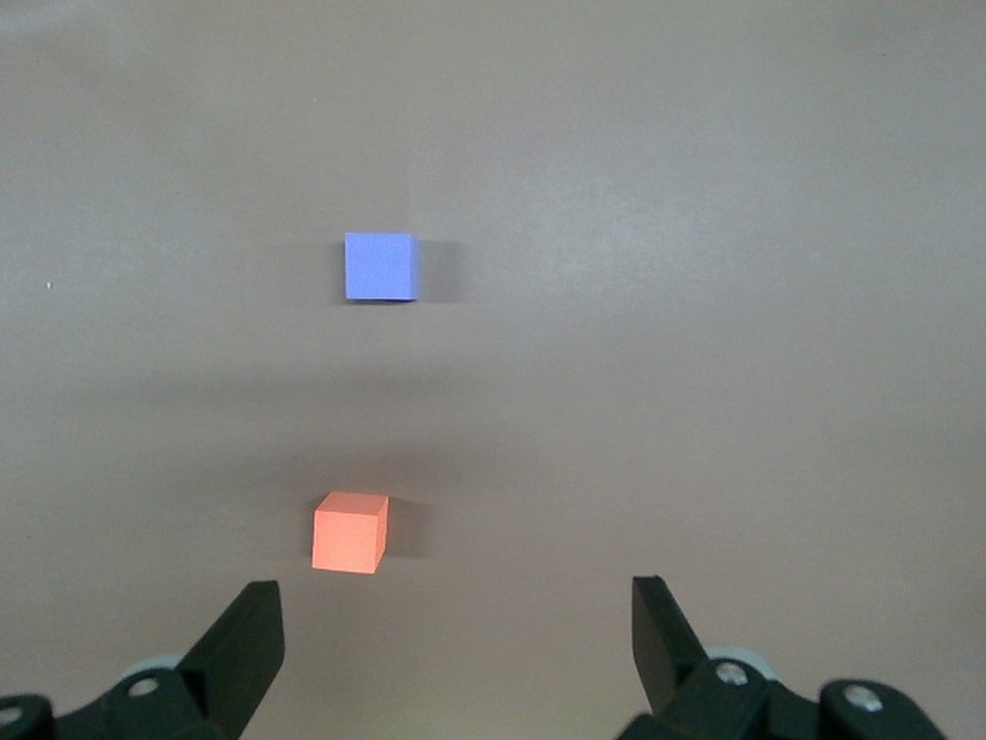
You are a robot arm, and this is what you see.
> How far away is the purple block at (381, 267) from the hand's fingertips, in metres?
0.416
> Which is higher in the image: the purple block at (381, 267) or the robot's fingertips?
the purple block at (381, 267)
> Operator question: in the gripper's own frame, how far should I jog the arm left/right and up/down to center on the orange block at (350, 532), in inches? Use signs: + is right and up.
-5.0, -5.6
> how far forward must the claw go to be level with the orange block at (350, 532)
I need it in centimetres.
39.8
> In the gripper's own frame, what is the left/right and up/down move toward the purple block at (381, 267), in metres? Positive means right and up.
-0.090, 0.110
